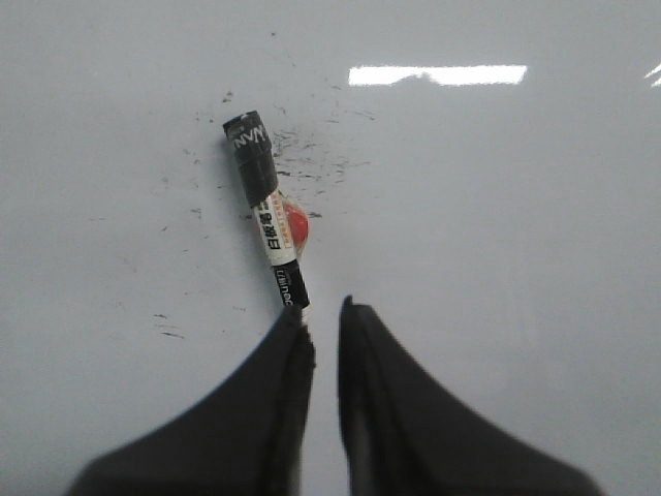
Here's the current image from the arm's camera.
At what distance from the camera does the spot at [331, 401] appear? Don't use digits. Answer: thirty-five centimetres
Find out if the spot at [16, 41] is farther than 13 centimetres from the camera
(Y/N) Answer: Y
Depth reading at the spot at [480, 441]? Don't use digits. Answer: seven centimetres
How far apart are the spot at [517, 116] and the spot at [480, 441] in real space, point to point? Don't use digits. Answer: twenty-five centimetres
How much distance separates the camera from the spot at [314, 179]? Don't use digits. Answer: twenty-nine centimetres
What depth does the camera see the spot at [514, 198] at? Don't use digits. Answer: thirty centimetres
